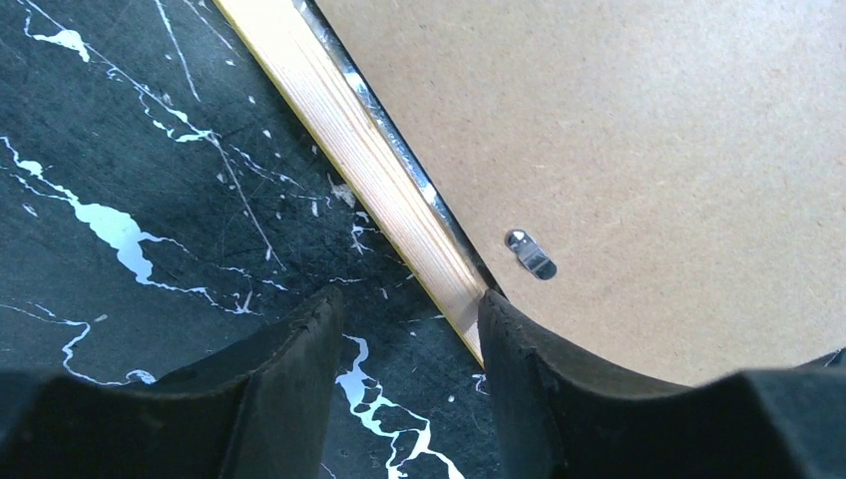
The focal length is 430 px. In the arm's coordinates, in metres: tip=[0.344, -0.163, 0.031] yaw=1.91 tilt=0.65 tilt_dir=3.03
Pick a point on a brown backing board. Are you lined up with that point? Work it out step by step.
Brown backing board: pixel (624, 127)
Going straight down, the gripper lands at: (397, 281)
Gap right in the image ≈ 0.076 m
Gap up in the image ≈ 0.057 m
Image right, in the arm's axes = (cos(yaw), sin(yaw)) = (cos(1.91), sin(1.91)) = (-0.333, 0.943)
Image up, in the arm's axes = (-sin(yaw), cos(yaw)) = (-0.943, -0.333)
Move = gap right · image right + gap up · image up = 0.076 · (-0.333, 0.943) + 0.057 · (-0.943, -0.333) = (-0.079, 0.053) m
Target = tip + move = (0.344, -0.163) + (-0.079, 0.053) = (0.265, -0.110) m
Length of the move = √((-0.079)² + 0.053²) = 0.095 m
Lined up (within 0.02 m)? 0.095 ≥ 0.02, so no
